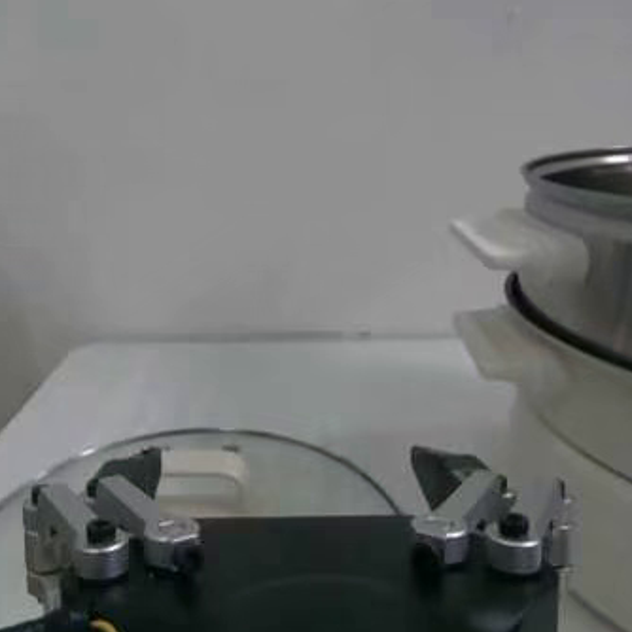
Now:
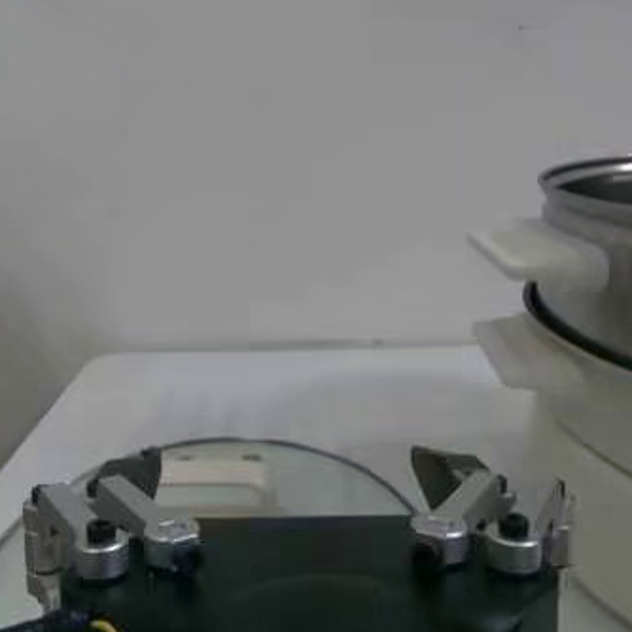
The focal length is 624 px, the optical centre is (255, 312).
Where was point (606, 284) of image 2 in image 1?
[586, 275]
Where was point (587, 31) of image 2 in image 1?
[576, 22]
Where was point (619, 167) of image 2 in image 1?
[605, 159]
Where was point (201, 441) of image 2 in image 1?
[179, 432]
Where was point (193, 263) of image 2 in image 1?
[178, 253]
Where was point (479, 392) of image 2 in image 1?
[463, 385]
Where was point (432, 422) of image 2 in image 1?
[412, 415]
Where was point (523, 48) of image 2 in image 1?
[511, 39]
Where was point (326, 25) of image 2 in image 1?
[313, 12]
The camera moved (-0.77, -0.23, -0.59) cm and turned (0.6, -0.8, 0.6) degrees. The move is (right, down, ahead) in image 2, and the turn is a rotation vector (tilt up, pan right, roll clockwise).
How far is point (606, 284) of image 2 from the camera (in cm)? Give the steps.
In image 1: (586, 275)
Lens distortion: small
With the camera's turn undone = (586, 275) rotated by (-0.6, 0.8, -0.6) degrees = (597, 278)
Parallax in x = 597 - 606 = -9 px, too small to triangulate
Depth: about 28.4 cm
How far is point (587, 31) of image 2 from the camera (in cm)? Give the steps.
In image 1: (576, 22)
Lens distortion: small
With the camera's turn undone = (576, 22) rotated by (-0.6, 0.8, -0.6) degrees = (582, 24)
Parallax in y = 24 - 31 = -7 px, too small to triangulate
Depth: about 57.9 cm
